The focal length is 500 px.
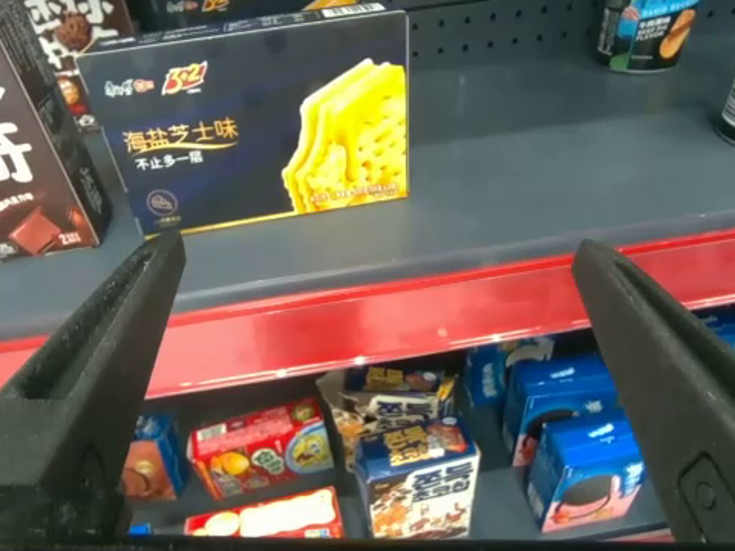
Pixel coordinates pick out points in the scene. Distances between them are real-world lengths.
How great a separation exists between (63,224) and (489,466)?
516 mm

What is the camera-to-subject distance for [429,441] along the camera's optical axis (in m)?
0.456

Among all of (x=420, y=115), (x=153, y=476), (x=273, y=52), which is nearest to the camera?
(x=273, y=52)

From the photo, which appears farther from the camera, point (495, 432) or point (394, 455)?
point (495, 432)

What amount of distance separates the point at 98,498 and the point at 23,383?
0.072 ft

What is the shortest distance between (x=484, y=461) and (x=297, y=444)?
222 millimetres

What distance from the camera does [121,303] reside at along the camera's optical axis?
0.318 feet

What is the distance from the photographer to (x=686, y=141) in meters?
0.330

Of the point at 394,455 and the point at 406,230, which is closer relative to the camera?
the point at 406,230

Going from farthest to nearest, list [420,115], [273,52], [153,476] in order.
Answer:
[153,476] > [420,115] > [273,52]

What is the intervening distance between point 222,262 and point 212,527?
0.340m

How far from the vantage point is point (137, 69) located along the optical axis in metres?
0.223

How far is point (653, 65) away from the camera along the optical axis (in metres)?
0.417

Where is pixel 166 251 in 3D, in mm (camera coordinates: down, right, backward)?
(-6, -48, -116)

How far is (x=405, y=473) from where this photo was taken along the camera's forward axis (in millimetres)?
438

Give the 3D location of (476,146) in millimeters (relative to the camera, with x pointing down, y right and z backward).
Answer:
(-87, 72, -341)

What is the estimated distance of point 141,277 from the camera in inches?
4.10

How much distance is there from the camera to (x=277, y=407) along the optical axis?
0.571 metres

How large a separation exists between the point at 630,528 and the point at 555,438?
0.163 metres

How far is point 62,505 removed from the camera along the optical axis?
6.7 centimetres

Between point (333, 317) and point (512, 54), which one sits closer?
point (333, 317)

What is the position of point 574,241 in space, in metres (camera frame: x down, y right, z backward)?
(-0.018, 0.106, -0.263)

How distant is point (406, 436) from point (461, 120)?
27.8 centimetres
